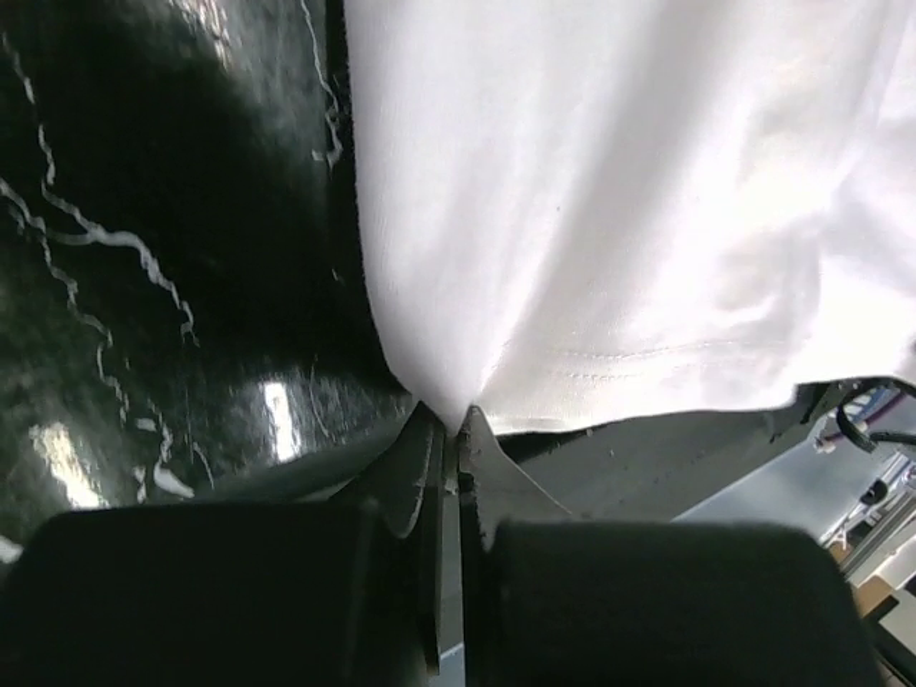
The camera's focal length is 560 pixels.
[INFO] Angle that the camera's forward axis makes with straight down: 48 degrees
